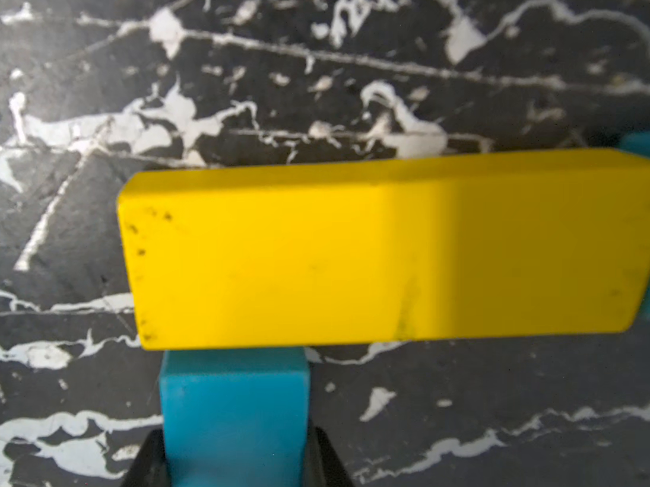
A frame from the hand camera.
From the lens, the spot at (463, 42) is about 7.5 centimetres away.
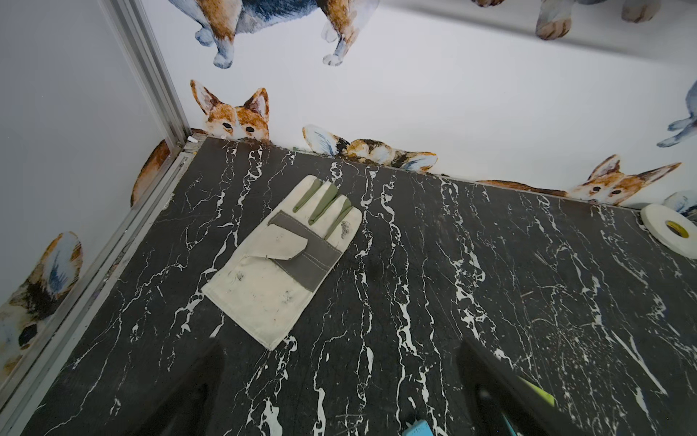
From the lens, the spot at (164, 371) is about 27.1 centimetres away.
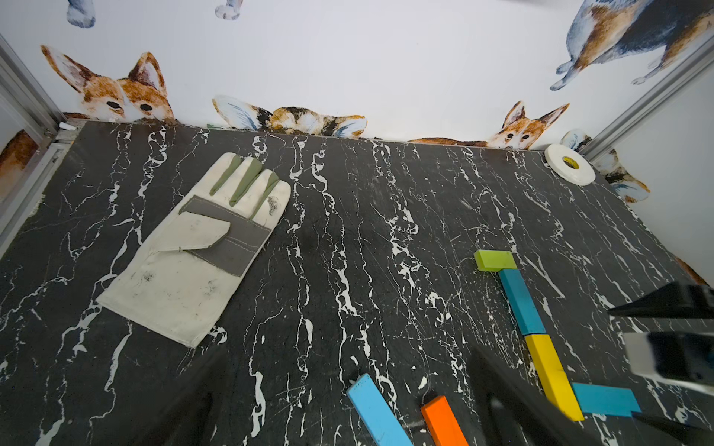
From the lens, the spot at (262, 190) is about 38.4 centimetres away.
